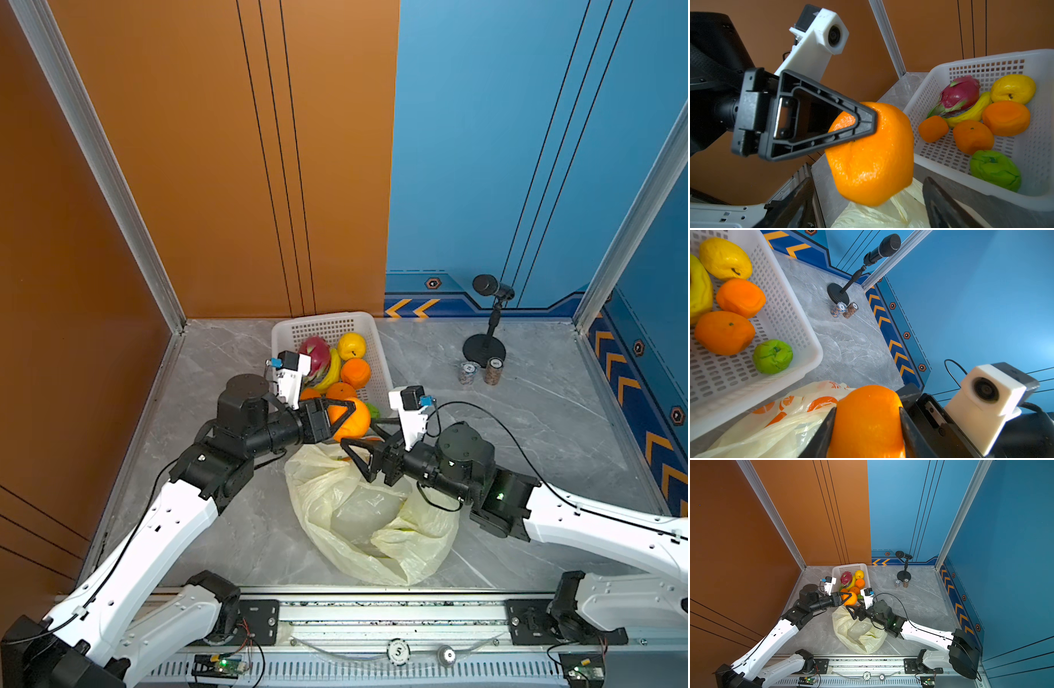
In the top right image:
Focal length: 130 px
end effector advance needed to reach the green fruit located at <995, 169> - 8.4 centimeters
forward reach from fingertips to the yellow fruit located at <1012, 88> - 21.8 centimeters
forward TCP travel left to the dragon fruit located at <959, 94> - 26.5 centimeters
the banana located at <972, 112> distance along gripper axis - 23.2 centimeters
